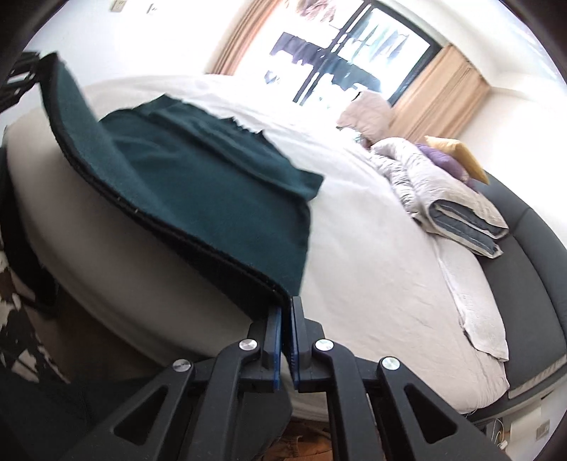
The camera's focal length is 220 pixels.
1. I'm trying to tell which is farther from the camera, pixel (421, 218) or pixel (268, 135).
pixel (421, 218)
2. Depth estimate for pixel (259, 97), please. [millimetres] Digits only.
948
3. how far away is pixel (426, 278) from the camera in this shot
[millimetres] Digits only.
532
4. Need the closer of pixel (145, 125) and pixel (441, 153) to the camera.
pixel (145, 125)
5. Could you estimate how far pixel (317, 276) is from the camera? [millimetres] Digits only.
297
